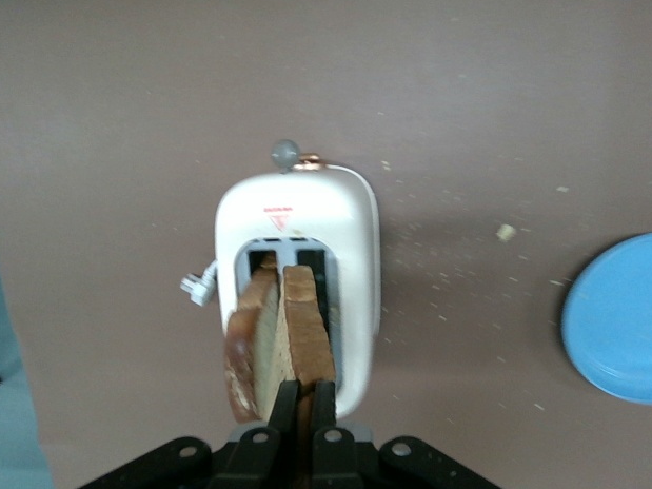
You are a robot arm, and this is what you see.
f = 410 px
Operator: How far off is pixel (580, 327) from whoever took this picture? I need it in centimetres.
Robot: 45.7 cm.
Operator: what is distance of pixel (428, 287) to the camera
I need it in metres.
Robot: 0.484 m.
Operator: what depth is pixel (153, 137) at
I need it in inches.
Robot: 19.5 in.
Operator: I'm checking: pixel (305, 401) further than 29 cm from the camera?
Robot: No.
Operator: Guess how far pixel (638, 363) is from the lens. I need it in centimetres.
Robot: 45.9 cm.
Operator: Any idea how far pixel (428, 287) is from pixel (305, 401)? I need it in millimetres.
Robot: 360 mm.
